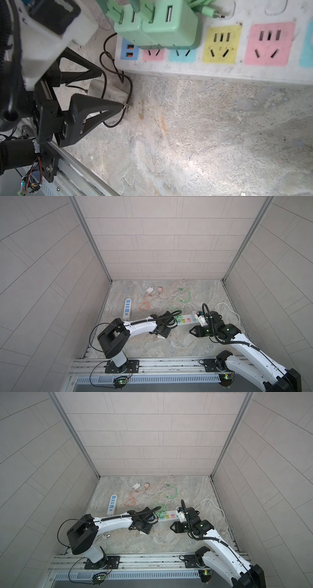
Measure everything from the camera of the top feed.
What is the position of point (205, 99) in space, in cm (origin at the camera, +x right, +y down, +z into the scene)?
(6.1, 0.3, 19.7)

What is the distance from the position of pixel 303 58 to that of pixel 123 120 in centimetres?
24.4

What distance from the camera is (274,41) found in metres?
0.134

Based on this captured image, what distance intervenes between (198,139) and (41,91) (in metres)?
0.176

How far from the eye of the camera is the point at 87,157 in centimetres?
33.5

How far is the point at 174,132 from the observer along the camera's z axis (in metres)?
0.219

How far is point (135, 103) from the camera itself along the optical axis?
268mm

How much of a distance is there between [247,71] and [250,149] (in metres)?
0.078

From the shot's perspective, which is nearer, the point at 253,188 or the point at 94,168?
the point at 253,188

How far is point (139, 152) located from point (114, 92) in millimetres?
97

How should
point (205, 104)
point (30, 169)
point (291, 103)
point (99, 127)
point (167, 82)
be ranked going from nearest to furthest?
point (291, 103) < point (205, 104) < point (167, 82) < point (99, 127) < point (30, 169)

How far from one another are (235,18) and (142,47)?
0.356 ft

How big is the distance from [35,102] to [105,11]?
111 mm

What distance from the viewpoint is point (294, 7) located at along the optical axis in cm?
12.9

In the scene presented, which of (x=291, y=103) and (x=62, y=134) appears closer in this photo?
(x=291, y=103)

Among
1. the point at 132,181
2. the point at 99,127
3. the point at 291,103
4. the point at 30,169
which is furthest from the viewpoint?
the point at 30,169

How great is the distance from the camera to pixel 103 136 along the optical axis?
0.308 metres

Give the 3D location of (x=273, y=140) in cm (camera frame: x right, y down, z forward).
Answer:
(12.0, 4.0, 14.9)

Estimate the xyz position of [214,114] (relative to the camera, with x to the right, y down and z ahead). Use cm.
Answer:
(7.0, 2.0, 18.9)

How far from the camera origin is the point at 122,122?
11.12 inches

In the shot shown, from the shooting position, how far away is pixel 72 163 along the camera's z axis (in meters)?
0.360

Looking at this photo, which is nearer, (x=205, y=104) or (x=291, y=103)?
(x=291, y=103)

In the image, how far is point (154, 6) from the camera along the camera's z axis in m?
0.152
